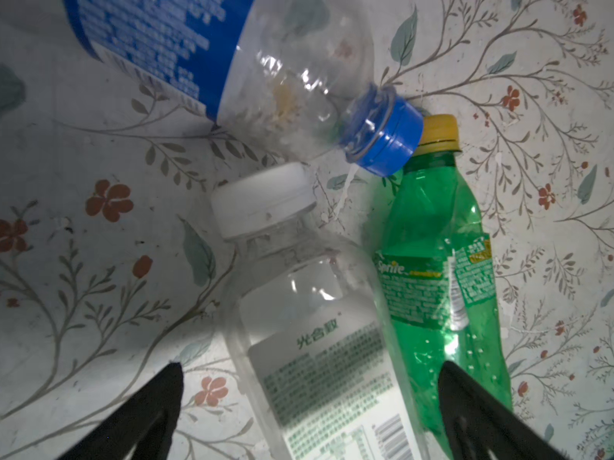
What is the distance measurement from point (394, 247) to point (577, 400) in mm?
258

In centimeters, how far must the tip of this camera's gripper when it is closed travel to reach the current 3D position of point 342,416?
2.8

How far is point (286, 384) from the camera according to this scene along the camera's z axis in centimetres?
9.7

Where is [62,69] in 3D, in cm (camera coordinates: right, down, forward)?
(-9.6, -5.9, 10.2)

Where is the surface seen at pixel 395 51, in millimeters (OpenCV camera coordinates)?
(50, -95, 146)

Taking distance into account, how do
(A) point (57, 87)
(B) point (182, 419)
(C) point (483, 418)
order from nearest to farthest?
1. (C) point (483, 418)
2. (A) point (57, 87)
3. (B) point (182, 419)

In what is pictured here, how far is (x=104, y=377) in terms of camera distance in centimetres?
11.5

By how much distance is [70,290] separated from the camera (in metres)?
0.11

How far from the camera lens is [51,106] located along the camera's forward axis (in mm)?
102

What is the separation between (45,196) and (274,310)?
10.1 cm

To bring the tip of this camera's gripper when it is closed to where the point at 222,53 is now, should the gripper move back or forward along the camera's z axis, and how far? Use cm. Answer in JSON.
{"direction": "back", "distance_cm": 2.5}

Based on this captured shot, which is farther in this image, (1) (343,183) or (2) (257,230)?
(1) (343,183)

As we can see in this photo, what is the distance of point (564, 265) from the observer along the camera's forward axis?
207 millimetres

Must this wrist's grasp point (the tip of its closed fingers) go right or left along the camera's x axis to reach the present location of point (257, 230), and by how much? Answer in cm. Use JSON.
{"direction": "left", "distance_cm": 1.7}

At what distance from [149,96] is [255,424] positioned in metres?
0.16

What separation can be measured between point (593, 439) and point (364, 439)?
29.5cm

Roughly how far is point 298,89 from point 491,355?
0.483 feet

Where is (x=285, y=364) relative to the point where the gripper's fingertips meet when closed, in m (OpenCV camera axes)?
(-0.008, -0.004, 0.002)

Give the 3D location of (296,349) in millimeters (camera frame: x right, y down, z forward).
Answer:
(-4, 42, 96)

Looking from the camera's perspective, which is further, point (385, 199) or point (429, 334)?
point (385, 199)

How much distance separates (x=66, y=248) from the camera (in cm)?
10.7

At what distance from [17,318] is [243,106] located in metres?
0.12

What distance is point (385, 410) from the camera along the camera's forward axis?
111 millimetres

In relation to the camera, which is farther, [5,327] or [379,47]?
[379,47]

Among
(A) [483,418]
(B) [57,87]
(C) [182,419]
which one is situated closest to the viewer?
(A) [483,418]

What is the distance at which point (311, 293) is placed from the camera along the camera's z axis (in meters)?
0.10

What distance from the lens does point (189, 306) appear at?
0.405ft
